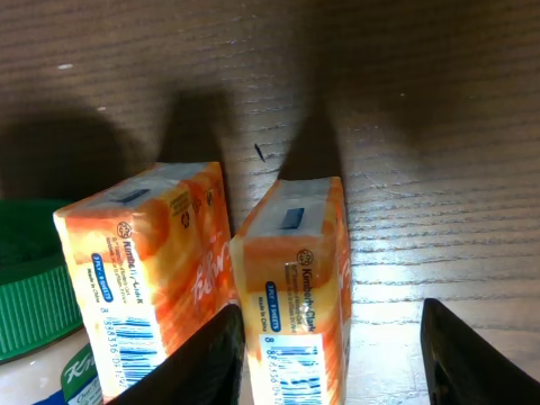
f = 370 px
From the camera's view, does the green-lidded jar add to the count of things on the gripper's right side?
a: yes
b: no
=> b
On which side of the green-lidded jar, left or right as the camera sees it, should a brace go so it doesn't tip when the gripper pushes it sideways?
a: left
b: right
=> a
